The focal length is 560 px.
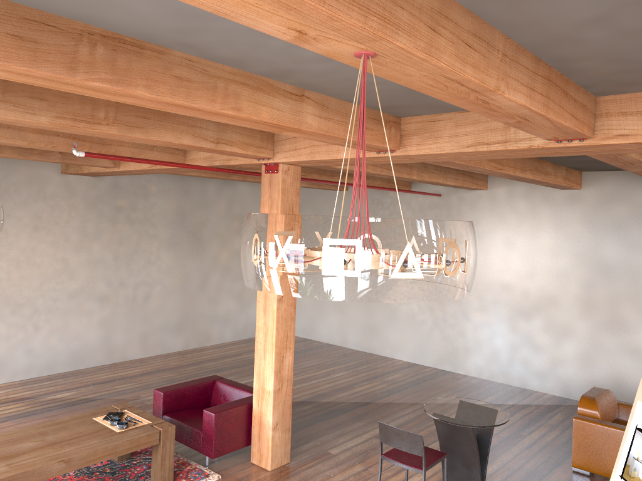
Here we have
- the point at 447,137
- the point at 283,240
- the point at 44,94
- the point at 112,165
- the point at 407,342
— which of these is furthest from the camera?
the point at 407,342

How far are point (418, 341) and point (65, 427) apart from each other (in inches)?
252

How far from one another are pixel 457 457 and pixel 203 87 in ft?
12.3

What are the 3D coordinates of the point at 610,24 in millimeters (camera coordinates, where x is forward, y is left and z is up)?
(2290, -1193, 787)

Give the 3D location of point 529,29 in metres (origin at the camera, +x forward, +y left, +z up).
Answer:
(2.38, -0.89, 0.80)

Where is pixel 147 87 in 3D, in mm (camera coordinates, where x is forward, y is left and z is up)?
(2770, 865, 637)

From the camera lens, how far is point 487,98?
8.33 ft

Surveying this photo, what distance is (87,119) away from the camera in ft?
13.3

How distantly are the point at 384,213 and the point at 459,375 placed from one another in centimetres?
320

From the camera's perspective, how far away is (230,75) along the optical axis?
3166 millimetres

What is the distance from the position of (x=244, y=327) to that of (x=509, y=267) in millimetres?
5452

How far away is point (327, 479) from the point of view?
5423mm

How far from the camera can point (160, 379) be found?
845cm

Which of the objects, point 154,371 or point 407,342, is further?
point 407,342

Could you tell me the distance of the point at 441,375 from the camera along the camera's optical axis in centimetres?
929

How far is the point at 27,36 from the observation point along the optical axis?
234cm

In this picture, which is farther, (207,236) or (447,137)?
(207,236)

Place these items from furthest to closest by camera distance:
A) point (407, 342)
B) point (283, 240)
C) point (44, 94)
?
point (407, 342) > point (44, 94) > point (283, 240)

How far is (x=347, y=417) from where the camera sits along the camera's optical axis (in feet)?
23.4

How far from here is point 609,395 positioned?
618cm

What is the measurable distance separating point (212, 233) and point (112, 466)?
570cm

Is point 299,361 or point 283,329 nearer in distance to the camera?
point 283,329

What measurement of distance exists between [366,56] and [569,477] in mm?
5473
